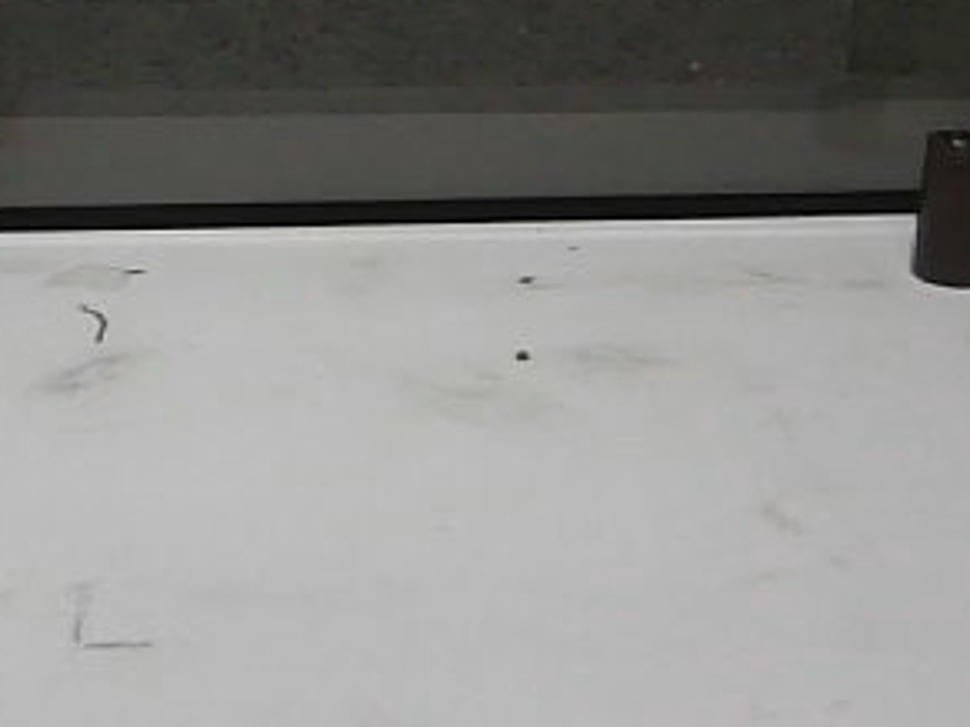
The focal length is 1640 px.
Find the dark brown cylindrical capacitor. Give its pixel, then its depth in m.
(965, 178), 0.575 m
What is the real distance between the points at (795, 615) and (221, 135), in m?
0.336
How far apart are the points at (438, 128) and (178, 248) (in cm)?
11.4
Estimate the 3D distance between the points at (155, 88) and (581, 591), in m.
0.300
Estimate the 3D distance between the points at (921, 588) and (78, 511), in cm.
23.0
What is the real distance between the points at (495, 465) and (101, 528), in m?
0.115
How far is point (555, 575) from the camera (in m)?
0.430
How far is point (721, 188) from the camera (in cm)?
66.2
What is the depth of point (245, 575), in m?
0.433
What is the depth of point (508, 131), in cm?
65.7
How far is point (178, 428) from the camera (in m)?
0.508
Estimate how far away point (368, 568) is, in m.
0.435
